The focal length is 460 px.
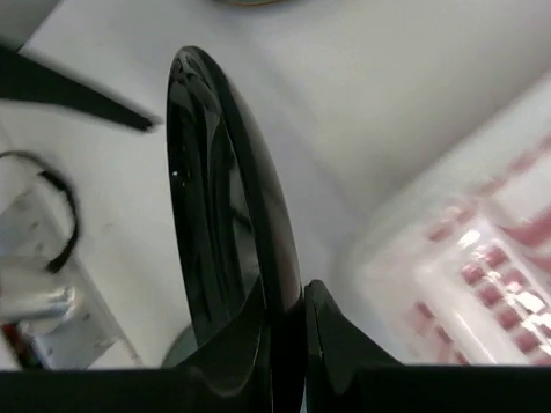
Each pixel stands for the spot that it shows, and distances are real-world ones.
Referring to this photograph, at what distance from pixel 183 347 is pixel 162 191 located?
0.486 feet

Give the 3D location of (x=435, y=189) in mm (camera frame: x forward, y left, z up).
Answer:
(351, -125, 14)

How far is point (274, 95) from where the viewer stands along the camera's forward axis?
1.356ft

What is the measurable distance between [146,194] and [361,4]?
0.265m

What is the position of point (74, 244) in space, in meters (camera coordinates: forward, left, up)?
(0.474, 0.205, -0.039)

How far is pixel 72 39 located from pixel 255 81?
0.765 ft

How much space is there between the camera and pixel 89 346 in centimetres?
44.9

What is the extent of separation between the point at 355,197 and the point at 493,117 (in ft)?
0.402

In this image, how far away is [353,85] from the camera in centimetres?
38.8

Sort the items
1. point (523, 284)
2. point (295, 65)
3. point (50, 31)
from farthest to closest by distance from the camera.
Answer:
point (50, 31), point (295, 65), point (523, 284)

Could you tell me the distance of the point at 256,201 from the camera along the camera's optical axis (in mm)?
118

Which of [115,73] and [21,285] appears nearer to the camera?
[21,285]

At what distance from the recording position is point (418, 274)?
1.141 feet

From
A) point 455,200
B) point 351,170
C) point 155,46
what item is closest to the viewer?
point 455,200

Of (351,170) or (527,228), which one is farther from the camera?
(351,170)

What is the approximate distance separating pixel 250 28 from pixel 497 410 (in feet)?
1.445

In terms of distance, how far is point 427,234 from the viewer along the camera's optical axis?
35.0cm

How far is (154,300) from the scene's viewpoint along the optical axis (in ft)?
1.427

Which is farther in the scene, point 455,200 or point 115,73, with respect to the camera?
point 115,73

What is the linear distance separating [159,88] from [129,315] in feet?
0.737

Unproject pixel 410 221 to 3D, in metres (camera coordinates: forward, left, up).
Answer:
(0.356, -0.107, -0.012)

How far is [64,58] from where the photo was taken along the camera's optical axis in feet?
1.688

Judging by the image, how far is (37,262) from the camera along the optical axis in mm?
463
